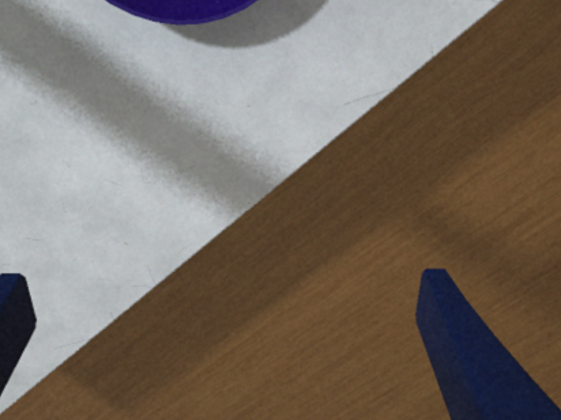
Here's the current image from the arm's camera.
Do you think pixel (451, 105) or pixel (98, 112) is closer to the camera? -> pixel (98, 112)
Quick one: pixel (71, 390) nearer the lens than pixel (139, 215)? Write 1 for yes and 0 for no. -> 0
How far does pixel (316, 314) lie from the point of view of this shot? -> around 142.3 cm
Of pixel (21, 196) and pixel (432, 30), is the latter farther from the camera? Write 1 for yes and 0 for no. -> 0
